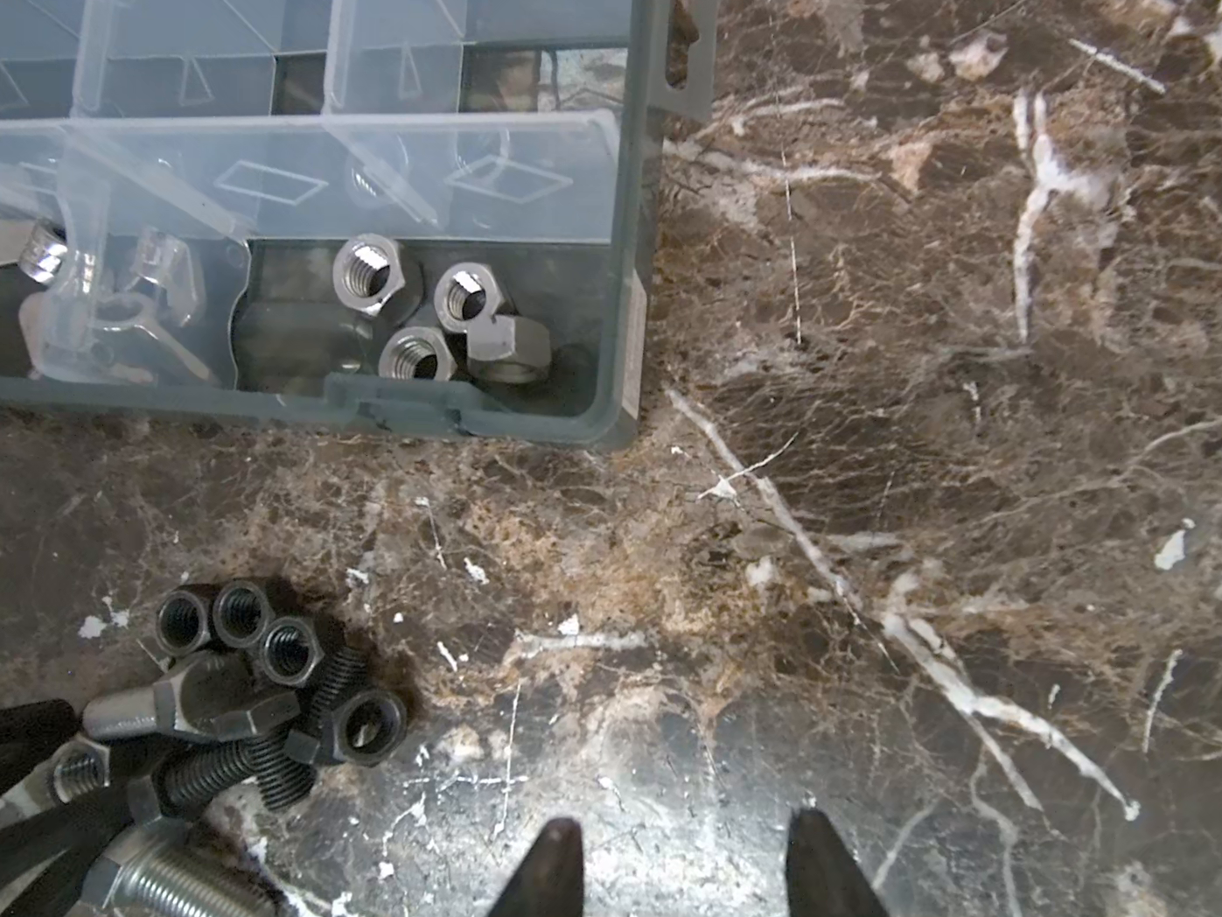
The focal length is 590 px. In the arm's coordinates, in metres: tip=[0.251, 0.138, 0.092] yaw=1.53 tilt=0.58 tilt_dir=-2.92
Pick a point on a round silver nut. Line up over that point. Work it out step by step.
Round silver nut: pixel (369, 276)
Spot straight below the gripper: (730, 718)
Gap right in the image ≈ -0.119 m
Gap up in the image ≈ 0.134 m
Image right, in the arm's axes = (cos(yaw), sin(yaw)) = (cos(1.53), sin(1.53)) = (0.041, 0.999)
Image up, in the arm's axes = (-sin(yaw), cos(yaw)) = (-0.999, 0.041)
Move = gap right × image right + gap up × image up = -0.119 × (0.041, 0.999) + 0.134 × (-0.999, 0.041) = (-0.139, -0.113) m
Goal = tip + move = (0.251, 0.138) + (-0.139, -0.113) = (0.112, 0.025) m
Distance to move = √((-0.139)² + (-0.113)²) = 0.179 m
Lined up before moving (within 0.02 m)? 0.179 ≥ 0.02, so no
